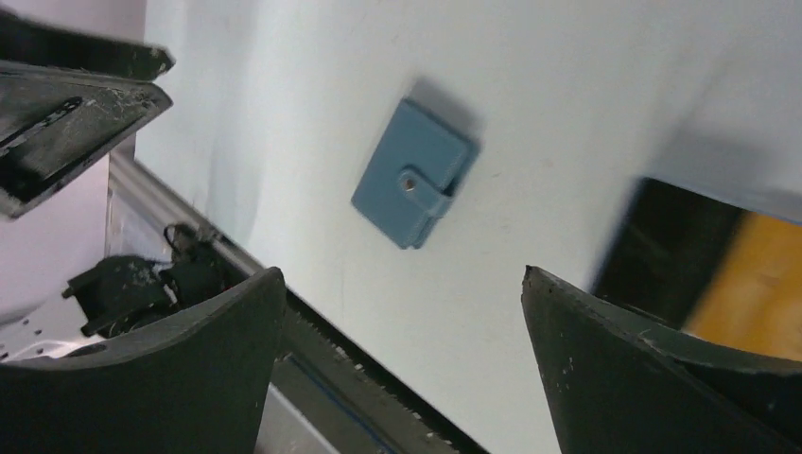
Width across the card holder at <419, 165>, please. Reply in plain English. For the card holder at <419, 165>, the width is 3.1 in.
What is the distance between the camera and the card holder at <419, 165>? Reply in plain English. Relative to the camera, the card holder at <419, 165> sits at a depth of 12.7 in.
